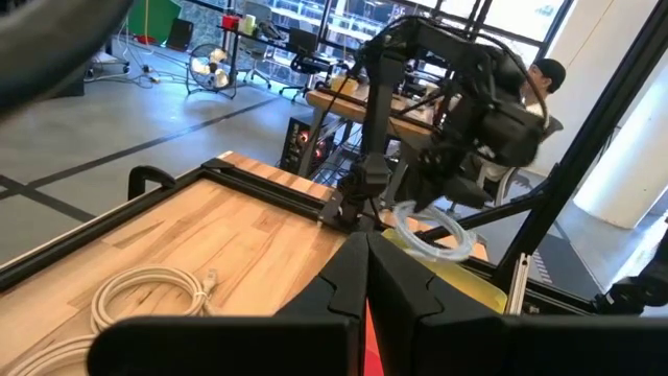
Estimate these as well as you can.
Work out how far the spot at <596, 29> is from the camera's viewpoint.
approx. 3.6 meters
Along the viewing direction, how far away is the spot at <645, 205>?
approx. 3.7 meters
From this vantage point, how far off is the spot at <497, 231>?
approx. 3.0 meters
